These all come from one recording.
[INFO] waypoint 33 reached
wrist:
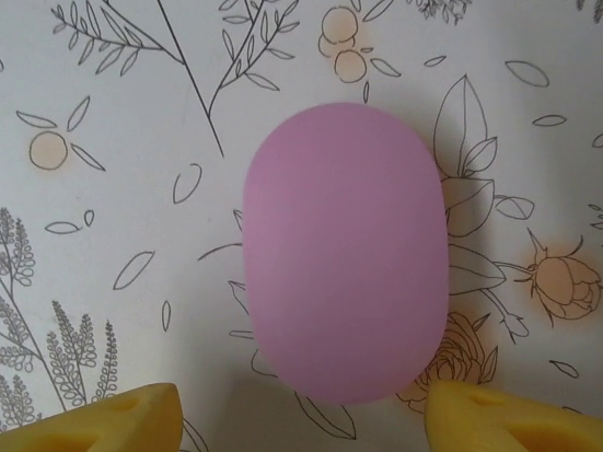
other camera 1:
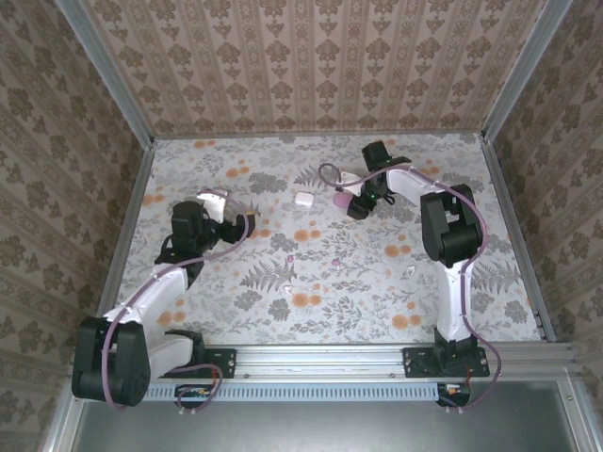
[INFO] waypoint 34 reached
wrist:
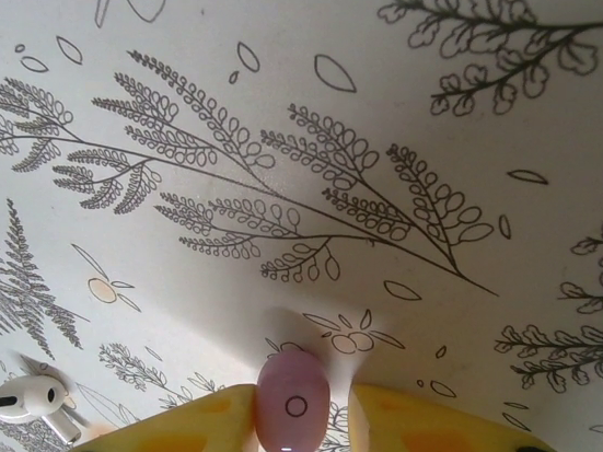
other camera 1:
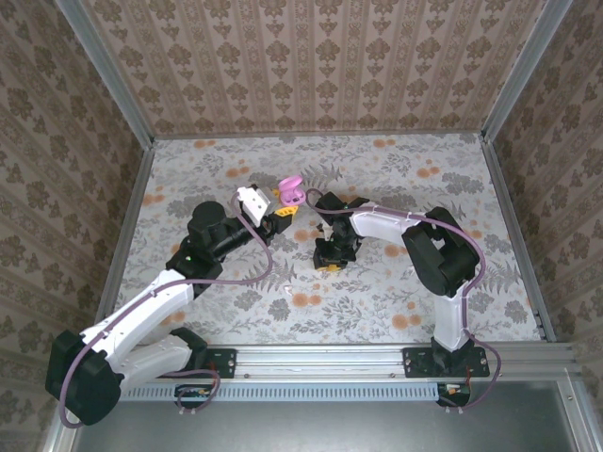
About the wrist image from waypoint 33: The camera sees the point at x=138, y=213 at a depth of 0.104m.
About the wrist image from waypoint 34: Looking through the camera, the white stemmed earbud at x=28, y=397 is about 0.137m away.
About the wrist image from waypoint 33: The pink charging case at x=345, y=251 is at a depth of 0.082m.
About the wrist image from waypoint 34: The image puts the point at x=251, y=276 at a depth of 0.085m.
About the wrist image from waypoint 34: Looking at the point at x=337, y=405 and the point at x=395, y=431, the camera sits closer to the point at x=395, y=431.
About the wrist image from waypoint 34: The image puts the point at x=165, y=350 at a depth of 0.110m.
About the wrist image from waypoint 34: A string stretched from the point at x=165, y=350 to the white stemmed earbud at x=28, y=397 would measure 0.066m.
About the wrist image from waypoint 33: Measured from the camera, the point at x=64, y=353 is 0.102m away.
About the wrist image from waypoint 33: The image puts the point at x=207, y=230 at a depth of 0.105m.
